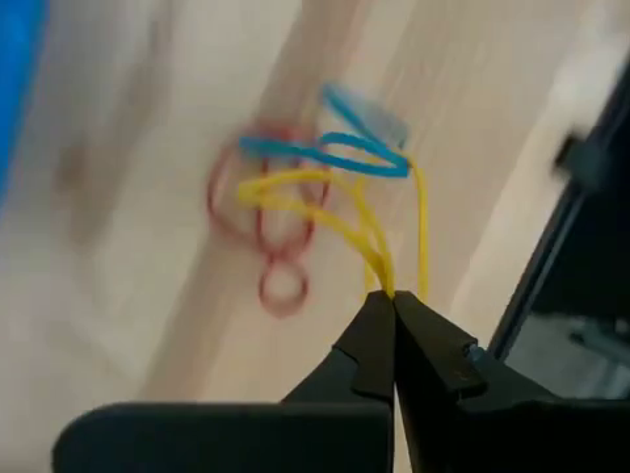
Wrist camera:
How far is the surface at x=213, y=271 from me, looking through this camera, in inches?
Close to 7.5 inches.
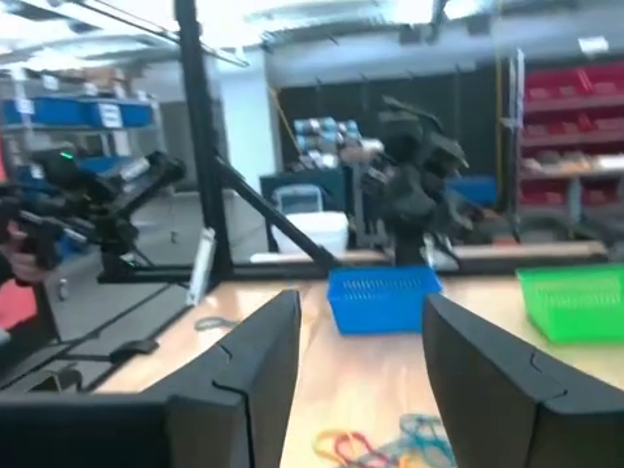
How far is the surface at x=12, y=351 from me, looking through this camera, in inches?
Close to 89.3 inches.
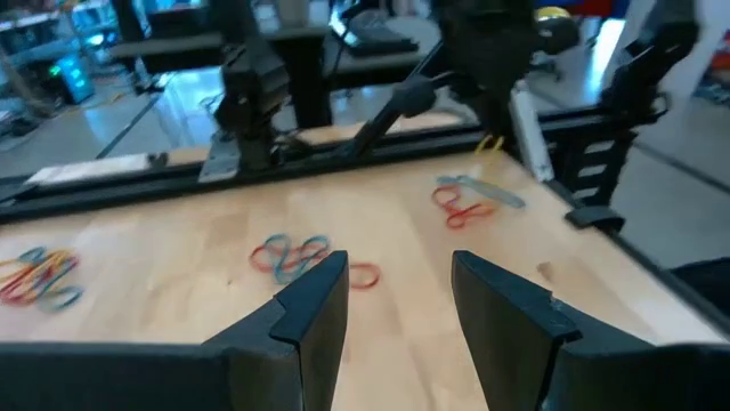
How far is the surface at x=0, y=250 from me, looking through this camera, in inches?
Close to 17.1 inches.
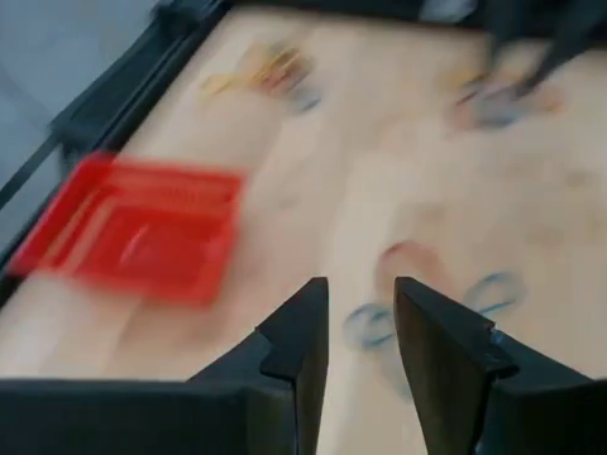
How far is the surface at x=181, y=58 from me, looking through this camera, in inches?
Close to 20.8 inches.
